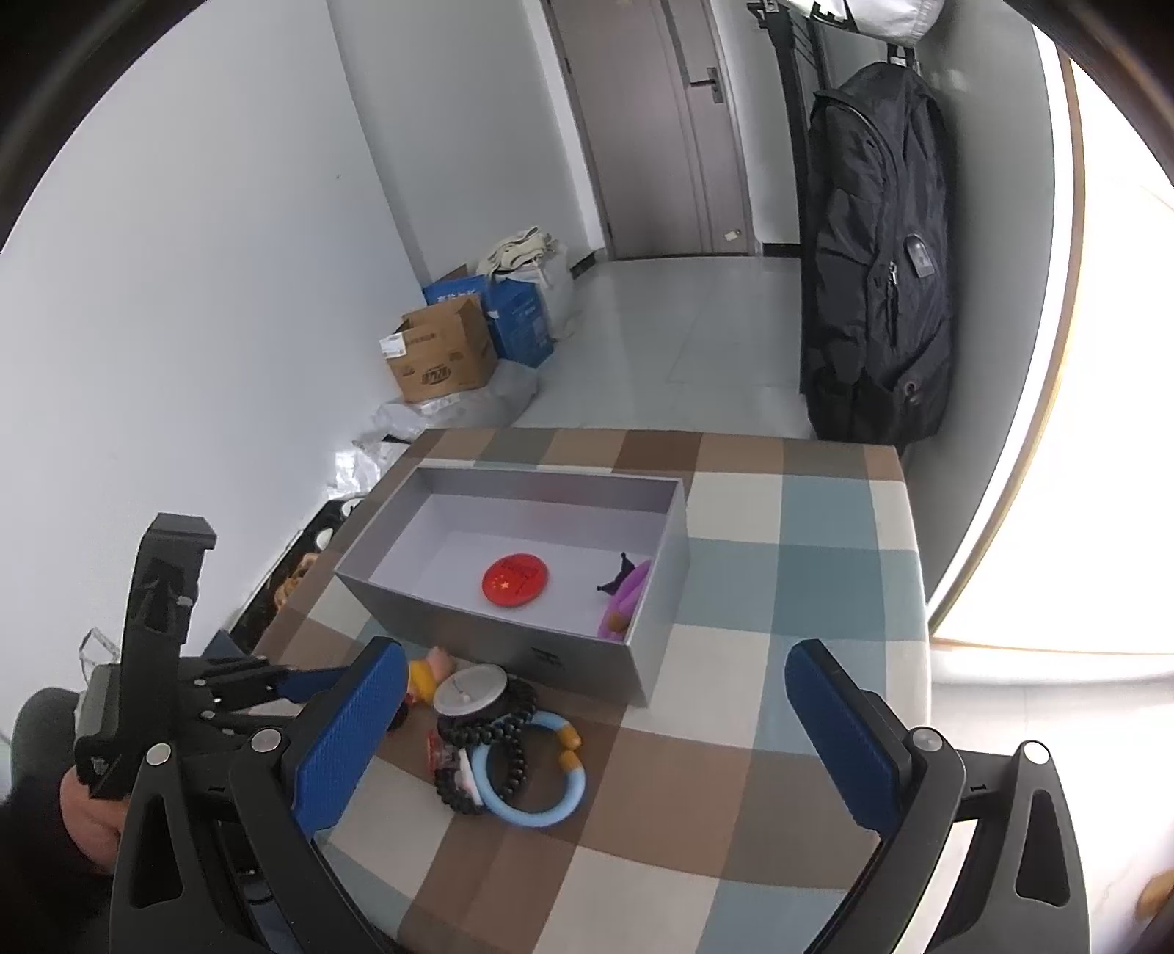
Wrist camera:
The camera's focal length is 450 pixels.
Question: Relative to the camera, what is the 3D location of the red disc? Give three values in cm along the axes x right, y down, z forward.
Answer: (-5.2, 4.2, 27.5)

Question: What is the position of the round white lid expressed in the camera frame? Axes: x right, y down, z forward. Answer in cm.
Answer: (-6.4, 9.1, 21.4)

